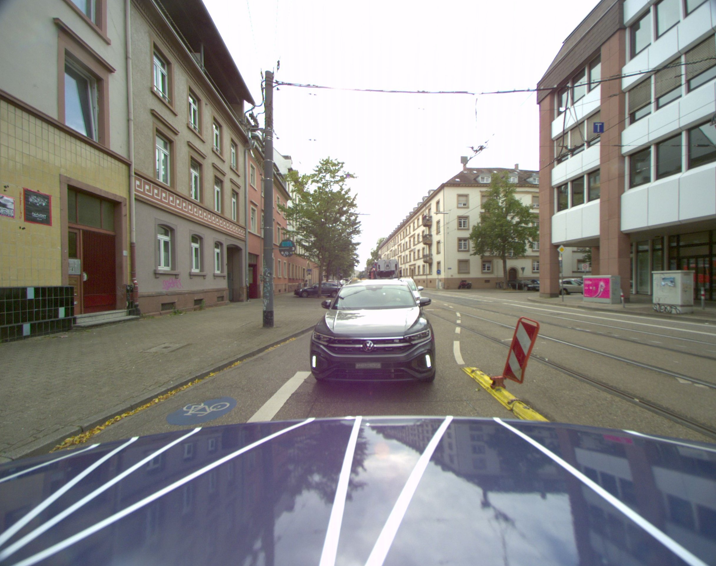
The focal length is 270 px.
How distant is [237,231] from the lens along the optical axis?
56.5 feet

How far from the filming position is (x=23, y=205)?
233 inches

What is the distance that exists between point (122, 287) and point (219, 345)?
4.53m

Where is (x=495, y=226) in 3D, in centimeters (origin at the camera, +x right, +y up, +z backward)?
(1717, 707, -3335)

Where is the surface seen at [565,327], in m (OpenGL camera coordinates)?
(6.80, -1.47, -8.76)

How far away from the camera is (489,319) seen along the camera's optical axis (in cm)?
1061

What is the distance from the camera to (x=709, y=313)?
10.6 metres

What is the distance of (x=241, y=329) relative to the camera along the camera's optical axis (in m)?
8.96

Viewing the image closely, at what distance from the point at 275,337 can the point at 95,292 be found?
5.34 m

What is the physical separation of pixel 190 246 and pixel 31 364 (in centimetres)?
827

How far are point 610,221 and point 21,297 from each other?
23.2m

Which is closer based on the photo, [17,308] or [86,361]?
[86,361]

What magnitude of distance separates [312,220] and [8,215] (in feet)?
57.9

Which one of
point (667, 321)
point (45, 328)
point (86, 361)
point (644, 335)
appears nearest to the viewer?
point (86, 361)

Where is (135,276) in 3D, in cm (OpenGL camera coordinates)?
(-744, 22, -900)

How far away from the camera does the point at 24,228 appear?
592 centimetres

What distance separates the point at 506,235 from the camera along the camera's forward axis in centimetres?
3135

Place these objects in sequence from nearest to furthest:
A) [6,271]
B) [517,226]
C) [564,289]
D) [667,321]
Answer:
[6,271]
[667,321]
[564,289]
[517,226]

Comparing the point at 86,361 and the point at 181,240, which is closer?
the point at 86,361

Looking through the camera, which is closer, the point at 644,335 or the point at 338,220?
the point at 644,335

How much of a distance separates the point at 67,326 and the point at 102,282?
1797mm

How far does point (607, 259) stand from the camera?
586 inches

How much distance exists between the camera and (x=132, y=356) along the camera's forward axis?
18.3 ft
